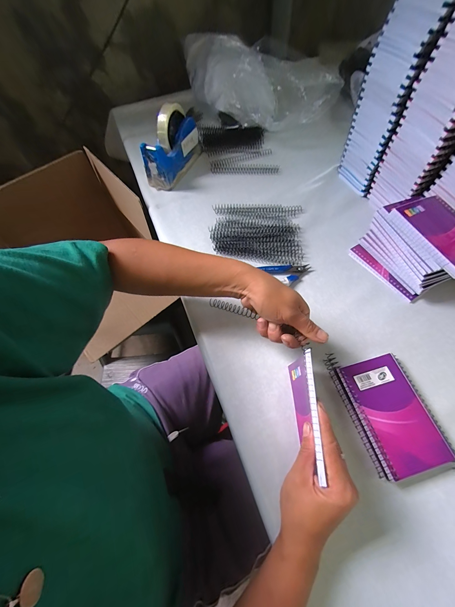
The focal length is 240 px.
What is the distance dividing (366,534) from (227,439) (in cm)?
27.7

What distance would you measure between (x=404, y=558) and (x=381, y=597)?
4.4 cm

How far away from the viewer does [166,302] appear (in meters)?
0.619

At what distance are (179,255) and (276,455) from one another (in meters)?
0.279

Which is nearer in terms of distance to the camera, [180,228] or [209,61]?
[180,228]

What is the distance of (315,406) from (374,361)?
0.458ft

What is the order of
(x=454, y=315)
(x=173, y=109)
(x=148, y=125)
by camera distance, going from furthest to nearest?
1. (x=148, y=125)
2. (x=173, y=109)
3. (x=454, y=315)

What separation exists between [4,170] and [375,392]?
124.9 centimetres

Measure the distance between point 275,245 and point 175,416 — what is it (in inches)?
14.31

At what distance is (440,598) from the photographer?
0.788 feet

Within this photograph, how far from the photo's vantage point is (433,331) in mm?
371

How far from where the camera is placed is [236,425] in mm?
320

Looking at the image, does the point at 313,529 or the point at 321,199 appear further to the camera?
the point at 321,199

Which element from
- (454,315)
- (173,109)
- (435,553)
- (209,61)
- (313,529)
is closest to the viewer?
(313,529)

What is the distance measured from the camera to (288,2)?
2.420 ft

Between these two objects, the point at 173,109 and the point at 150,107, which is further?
the point at 150,107

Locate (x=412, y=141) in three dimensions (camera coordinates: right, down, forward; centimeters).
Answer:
(30.5, -26.8, 40.1)

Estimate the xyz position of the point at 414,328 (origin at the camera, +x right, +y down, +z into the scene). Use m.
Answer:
(0.288, 0.038, 0.374)

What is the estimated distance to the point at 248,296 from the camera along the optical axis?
0.298 meters

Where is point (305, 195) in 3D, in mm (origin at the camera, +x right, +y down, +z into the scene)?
(167, -230, 519)

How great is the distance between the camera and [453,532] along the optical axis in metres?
0.263

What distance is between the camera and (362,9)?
828 mm

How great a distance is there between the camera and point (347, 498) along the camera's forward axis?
0.721 ft
